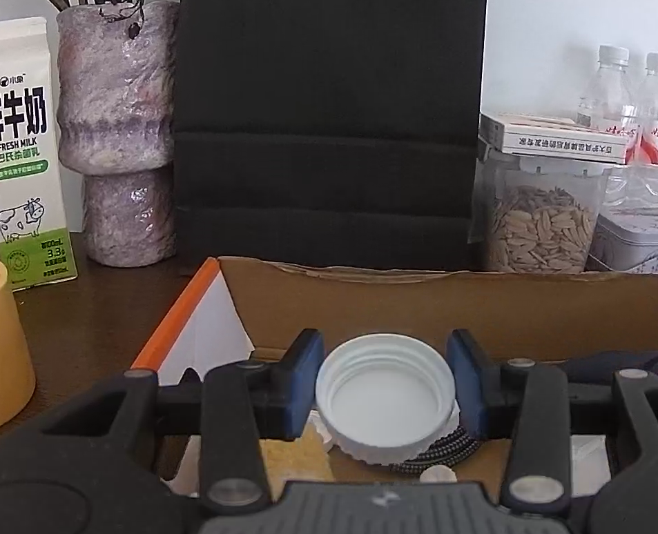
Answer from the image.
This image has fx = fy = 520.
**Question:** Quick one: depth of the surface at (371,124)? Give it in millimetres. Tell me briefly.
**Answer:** Measured from the camera, the surface at (371,124) is 398 millimetres away.

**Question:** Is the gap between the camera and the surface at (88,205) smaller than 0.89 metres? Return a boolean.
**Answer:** true

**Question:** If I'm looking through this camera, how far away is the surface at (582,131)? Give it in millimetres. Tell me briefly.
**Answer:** The distance from the camera to the surface at (582,131) is 337 millimetres.

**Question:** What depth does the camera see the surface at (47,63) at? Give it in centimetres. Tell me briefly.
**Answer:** The surface at (47,63) appears at a camera distance of 35.5 centimetres.

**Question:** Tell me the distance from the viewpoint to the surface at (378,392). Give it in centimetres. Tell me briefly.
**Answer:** The surface at (378,392) lies at roughly 13.7 centimetres from the camera.

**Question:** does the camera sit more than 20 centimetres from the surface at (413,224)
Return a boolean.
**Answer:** true

